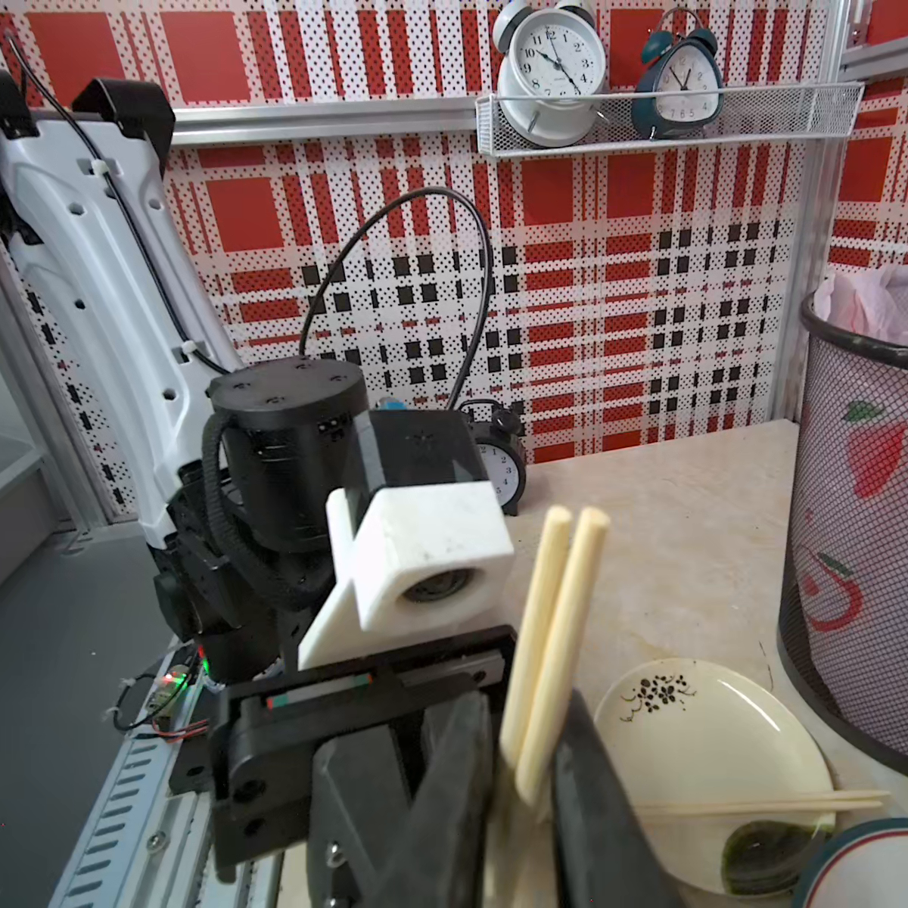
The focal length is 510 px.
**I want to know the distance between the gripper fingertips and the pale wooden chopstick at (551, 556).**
4.2 centimetres

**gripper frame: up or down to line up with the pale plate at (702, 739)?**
down

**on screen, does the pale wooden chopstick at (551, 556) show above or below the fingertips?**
above

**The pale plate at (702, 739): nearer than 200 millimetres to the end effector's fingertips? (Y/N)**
N

